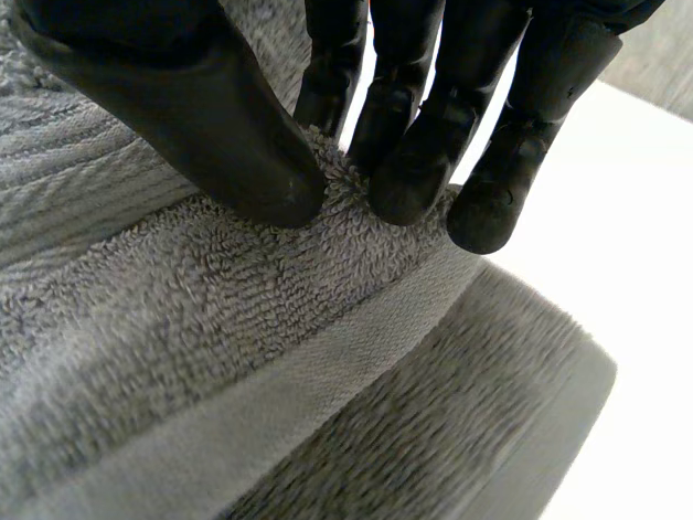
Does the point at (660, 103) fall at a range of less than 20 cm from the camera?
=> no
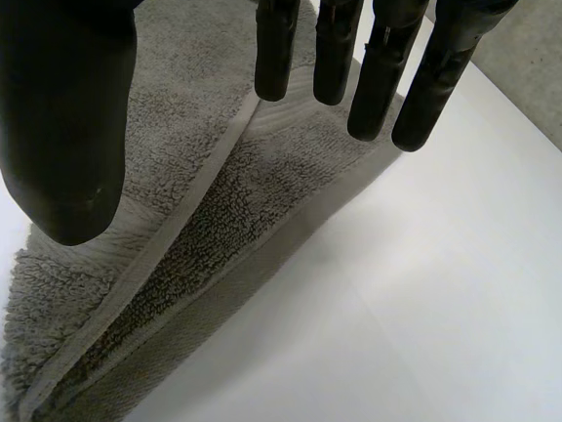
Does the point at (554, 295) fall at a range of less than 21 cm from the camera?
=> no
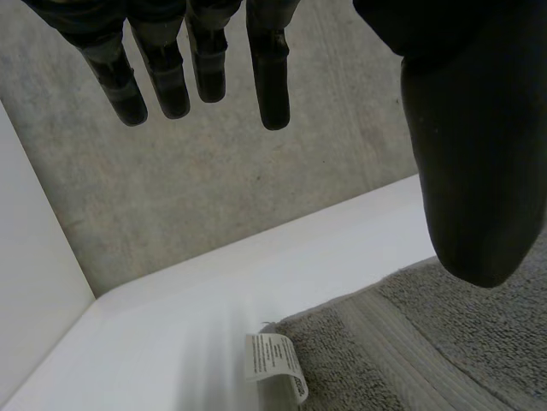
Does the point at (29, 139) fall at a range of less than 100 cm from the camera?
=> yes
